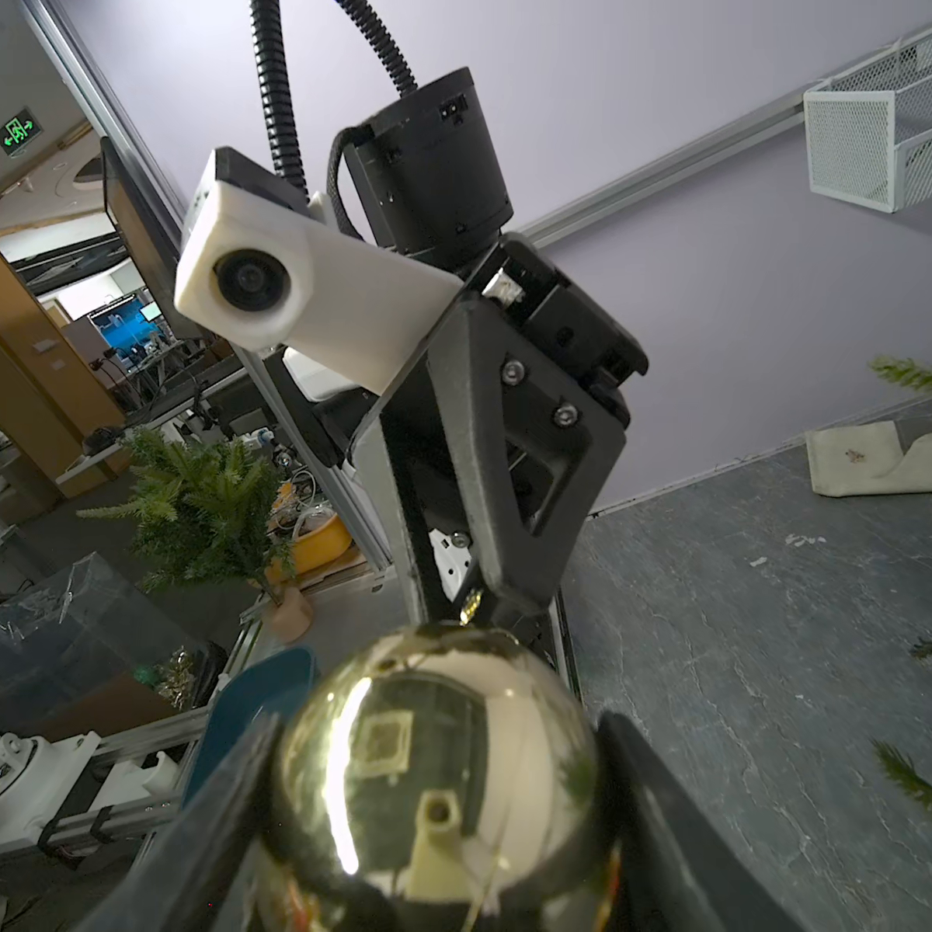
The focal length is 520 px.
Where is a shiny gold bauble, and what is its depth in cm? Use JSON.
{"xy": [437, 823], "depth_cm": 6.6}
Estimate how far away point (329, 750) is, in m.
0.075
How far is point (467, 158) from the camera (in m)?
0.193
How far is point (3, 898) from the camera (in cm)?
81.5
